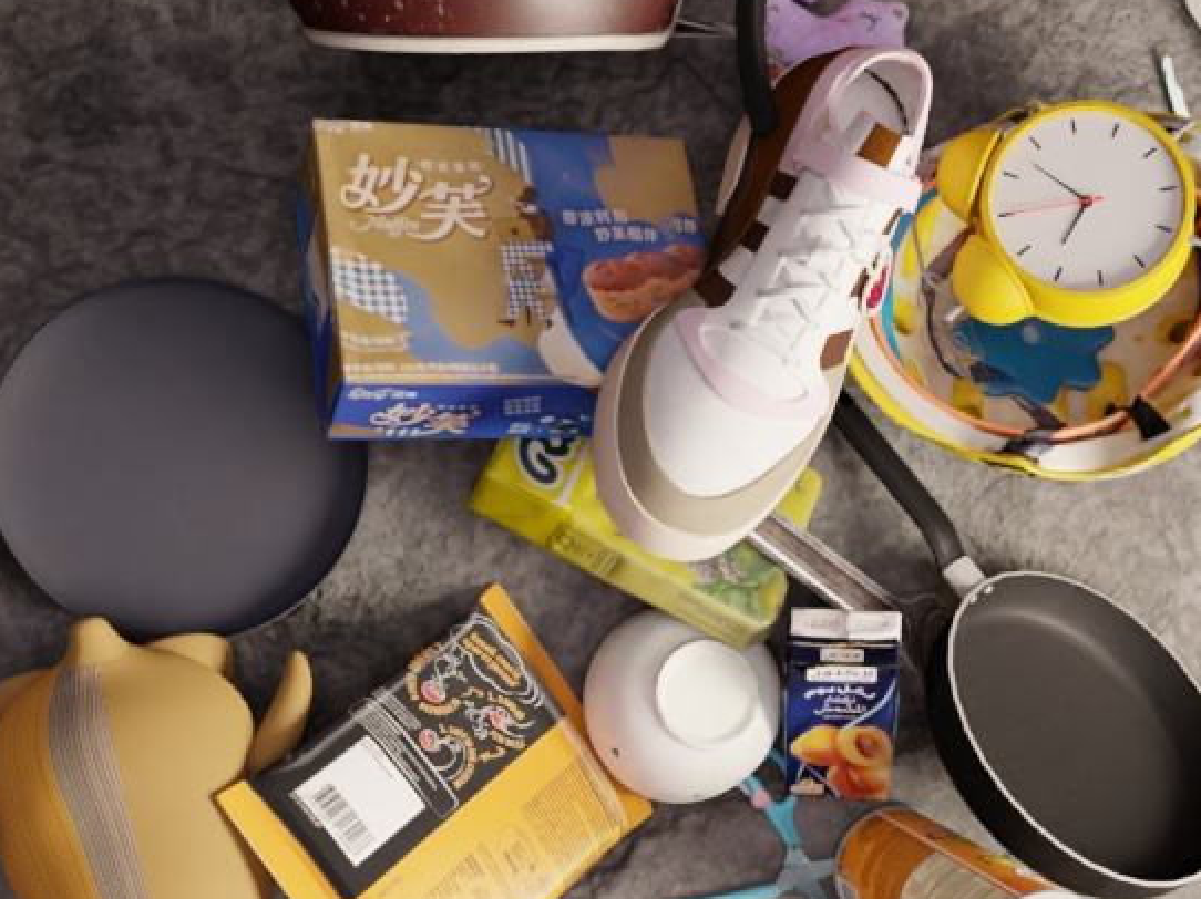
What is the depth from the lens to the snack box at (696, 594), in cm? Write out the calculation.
Opposite edges: (471, 489), (788, 592)
True span across the view ~ 18.3 cm
Span in pixels = sqrt((788 - 471)**2 + (592 - 489)**2) = 333 px
Focal length ~ 2030 px
Distance from the camera = focal length * true span / span in pixels = 2030 * 18.3 / 333 = 111.6 cm
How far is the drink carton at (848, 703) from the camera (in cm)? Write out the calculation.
Opposite edges: (845, 610), (836, 796)
True span across the view ~ 10.4 cm
Span in pixels = sqrt((845 - 836)**2 + (796 - 610)**2) = 186 px
Distance from the camera = focal length * true span / span in pixels = 2030 * 10.4 / 186 = 113.5 cm
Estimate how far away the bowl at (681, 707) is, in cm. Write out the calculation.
Opposite edges: (582, 707), (780, 707)
True span across the view ~ 11.1 cm
Span in pixels = 780 - 582 = 198 px
Distance from the camera = focal length * true span / span in pixels = 2030 * 11.1 / 198 = 113.8 cm
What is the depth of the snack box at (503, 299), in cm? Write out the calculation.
Opposite edges: (304, 263), (703, 263)
True span across the view ~ 21.0 cm
Span in pixels = 703 - 304 = 399 px
Distance from the camera = focal length * true span / span in pixels = 2030 * 21.0 / 399 = 106.8 cm
